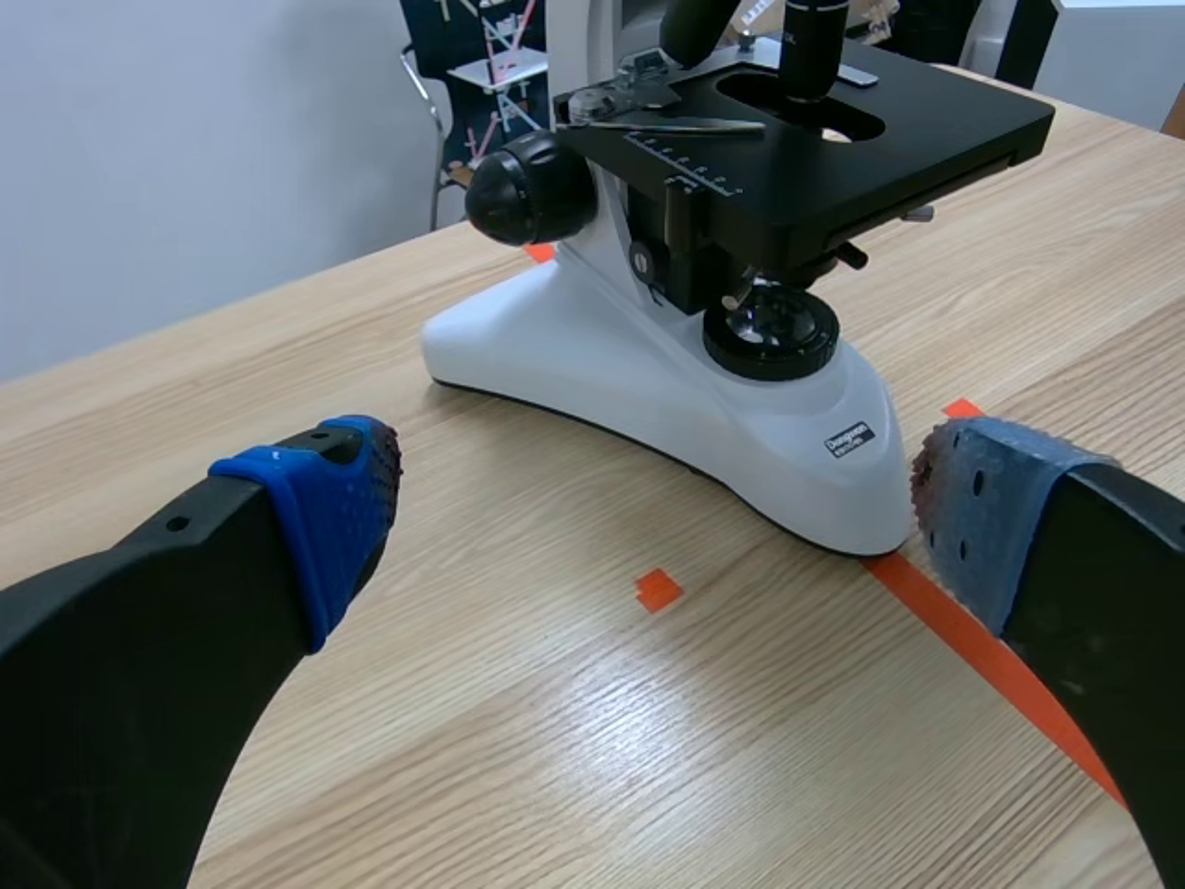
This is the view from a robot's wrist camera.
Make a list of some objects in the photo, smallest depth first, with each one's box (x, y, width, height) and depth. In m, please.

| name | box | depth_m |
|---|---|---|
| white and black microscope | [422, 0, 632, 556] | 0.238 |
| orange tape | [863, 554, 261, 250] | 0.333 |
| orange tape | [637, 569, 46, 44] | 0.349 |
| black chair | [400, 0, 146, 230] | 1.238 |

